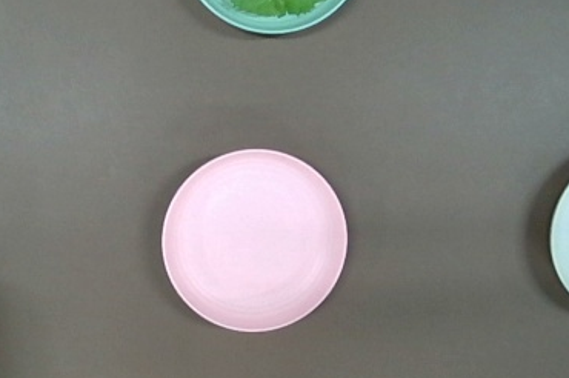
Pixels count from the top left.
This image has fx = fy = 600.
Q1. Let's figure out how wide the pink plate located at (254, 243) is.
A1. 0.201 meters

